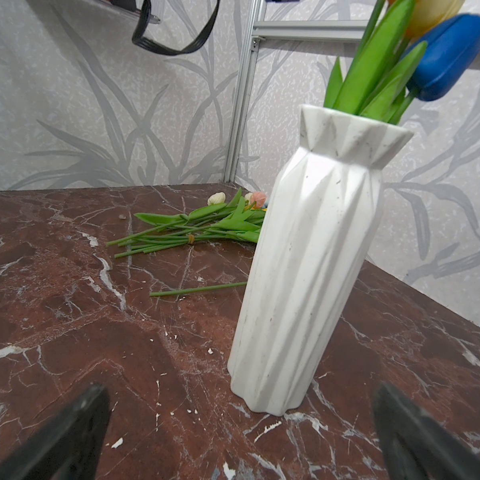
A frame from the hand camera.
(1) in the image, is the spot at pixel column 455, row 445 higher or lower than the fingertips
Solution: lower
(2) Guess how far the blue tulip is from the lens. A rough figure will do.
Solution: 15 centimeters
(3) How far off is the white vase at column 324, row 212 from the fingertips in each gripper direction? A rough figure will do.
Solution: right: 6 centimeters; up: 3 centimeters; forward: 10 centimeters
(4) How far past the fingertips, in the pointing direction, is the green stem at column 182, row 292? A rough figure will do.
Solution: 24 centimeters
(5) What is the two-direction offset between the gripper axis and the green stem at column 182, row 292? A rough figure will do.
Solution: left: 7 centimeters; down: 14 centimeters
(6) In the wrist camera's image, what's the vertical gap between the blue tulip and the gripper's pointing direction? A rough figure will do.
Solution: up: 11 centimeters
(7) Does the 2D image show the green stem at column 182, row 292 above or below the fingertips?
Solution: above
